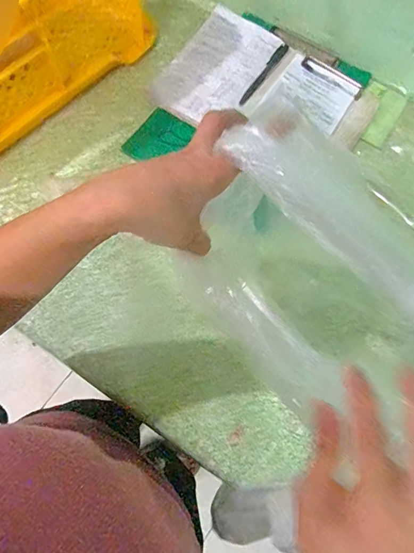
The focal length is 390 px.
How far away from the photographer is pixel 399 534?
0.197 metres

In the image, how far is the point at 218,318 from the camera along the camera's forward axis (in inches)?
17.71

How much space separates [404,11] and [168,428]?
0.647m

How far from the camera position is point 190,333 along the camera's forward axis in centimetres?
44.4

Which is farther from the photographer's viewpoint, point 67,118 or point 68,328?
point 67,118

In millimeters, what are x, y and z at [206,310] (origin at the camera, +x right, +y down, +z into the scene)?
(-1, 39, 452)

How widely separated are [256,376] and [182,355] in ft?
0.282

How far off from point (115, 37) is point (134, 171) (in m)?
0.373

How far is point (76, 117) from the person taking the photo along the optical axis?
1.767 ft

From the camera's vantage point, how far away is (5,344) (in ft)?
3.885

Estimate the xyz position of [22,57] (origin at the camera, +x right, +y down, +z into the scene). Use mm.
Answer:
(-212, -251, 445)

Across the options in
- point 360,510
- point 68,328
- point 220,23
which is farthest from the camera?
point 220,23

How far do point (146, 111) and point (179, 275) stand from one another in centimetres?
25.3

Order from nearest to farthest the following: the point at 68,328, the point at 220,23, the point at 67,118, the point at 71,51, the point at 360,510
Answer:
the point at 360,510
the point at 68,328
the point at 71,51
the point at 67,118
the point at 220,23

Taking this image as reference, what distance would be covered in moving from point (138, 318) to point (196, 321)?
0.067 metres

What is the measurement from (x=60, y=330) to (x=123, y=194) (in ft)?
0.810

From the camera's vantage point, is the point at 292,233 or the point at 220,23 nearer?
the point at 292,233

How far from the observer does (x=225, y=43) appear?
573mm

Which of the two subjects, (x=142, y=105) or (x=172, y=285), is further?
(x=142, y=105)

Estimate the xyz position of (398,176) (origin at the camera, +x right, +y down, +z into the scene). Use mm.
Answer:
(260, -136, 526)

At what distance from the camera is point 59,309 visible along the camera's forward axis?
1.453 ft

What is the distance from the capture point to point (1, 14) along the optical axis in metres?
0.393

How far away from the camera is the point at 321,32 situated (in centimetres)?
60.1
